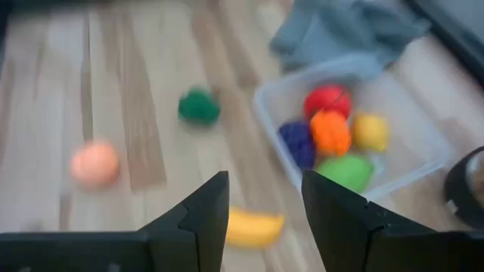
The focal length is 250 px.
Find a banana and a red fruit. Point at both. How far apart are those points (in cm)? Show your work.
Banana: at (254, 229), depth ≈ 26.2 cm
Red fruit: at (330, 98), depth ≈ 30.9 cm
Gap in the image plane ≈ 17.7 cm
Depth gap = 30.9 - 26.2 = 4.7 cm
Straight-line distance = sqrt(gap in the image plane^2 + depth gap^2) = sqrt(17.7^2 + 4.7^2) = 18.3 cm
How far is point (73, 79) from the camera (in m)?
0.39
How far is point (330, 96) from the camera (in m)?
0.31
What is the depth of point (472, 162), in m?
0.26
